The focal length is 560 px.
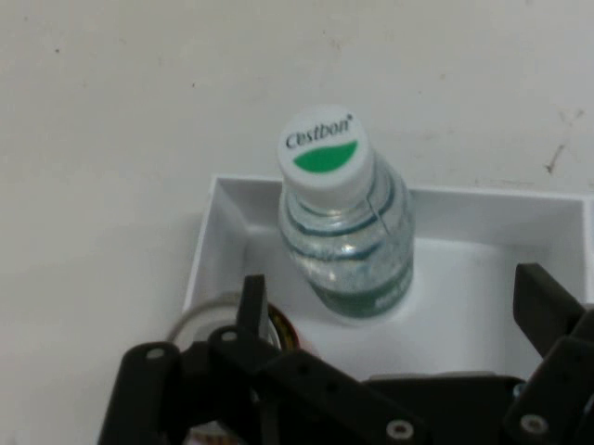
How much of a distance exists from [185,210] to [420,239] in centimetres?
15.0

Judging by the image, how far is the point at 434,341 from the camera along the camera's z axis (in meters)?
0.307

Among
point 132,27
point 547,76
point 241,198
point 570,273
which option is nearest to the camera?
point 570,273

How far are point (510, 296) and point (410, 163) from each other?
0.328ft

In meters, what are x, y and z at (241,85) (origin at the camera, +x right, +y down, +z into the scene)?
(-0.040, -0.097, 0.398)

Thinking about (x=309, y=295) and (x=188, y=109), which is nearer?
(x=309, y=295)

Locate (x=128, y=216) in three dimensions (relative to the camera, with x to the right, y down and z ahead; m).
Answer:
(-0.111, -0.004, 0.370)

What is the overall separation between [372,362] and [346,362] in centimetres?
1.4

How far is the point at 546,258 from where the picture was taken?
30.6cm

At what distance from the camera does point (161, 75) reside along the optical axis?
1.354 ft

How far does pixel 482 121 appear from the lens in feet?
1.175

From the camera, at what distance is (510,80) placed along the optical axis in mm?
368

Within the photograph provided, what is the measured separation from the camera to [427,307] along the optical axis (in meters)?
0.315

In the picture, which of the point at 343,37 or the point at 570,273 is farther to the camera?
the point at 343,37

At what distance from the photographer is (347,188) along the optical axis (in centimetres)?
19.2

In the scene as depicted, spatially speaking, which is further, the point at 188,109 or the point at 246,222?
the point at 188,109

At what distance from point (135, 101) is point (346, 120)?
0.840ft

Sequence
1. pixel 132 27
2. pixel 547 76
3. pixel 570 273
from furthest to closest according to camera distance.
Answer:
1. pixel 132 27
2. pixel 547 76
3. pixel 570 273

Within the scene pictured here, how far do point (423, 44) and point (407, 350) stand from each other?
211 mm

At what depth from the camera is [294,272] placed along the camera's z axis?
0.334m

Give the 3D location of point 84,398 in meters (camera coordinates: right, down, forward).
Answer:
(-0.123, 0.102, 0.327)

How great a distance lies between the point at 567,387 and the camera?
3.97 inches

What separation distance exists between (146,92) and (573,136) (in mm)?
288
